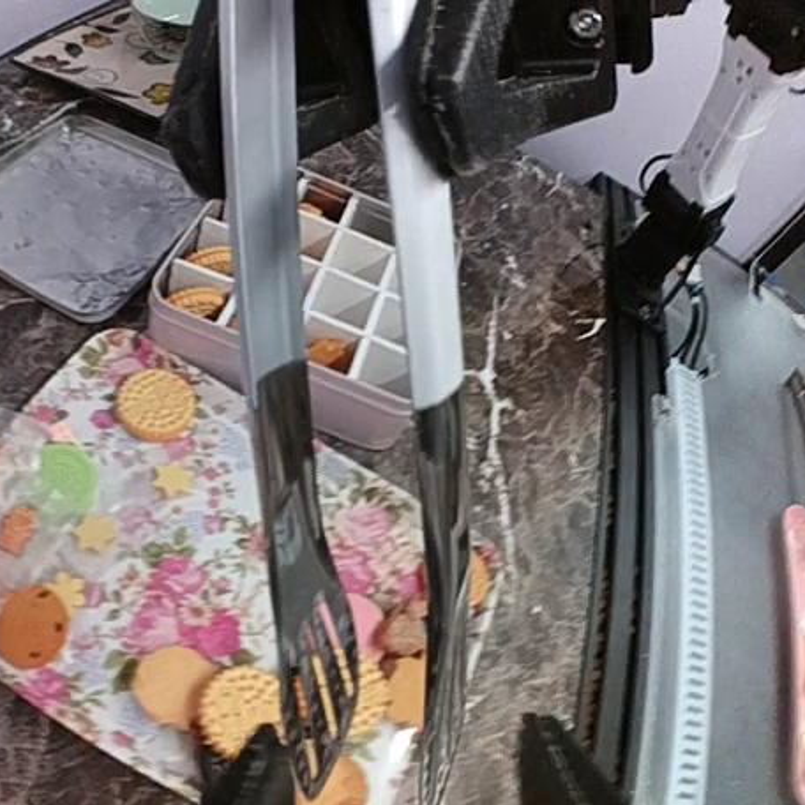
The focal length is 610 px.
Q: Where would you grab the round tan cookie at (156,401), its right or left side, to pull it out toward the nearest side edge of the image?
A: left
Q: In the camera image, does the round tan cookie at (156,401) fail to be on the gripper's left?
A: no
